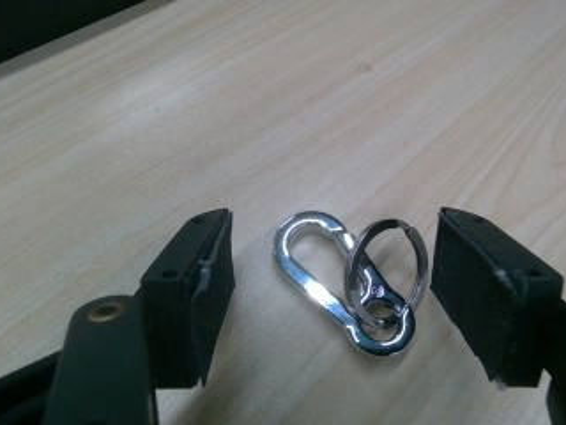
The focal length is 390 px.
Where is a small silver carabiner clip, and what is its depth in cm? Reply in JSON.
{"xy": [368, 291], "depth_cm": 10.8}
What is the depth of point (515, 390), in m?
0.11
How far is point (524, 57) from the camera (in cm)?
17.5
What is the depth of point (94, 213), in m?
0.12
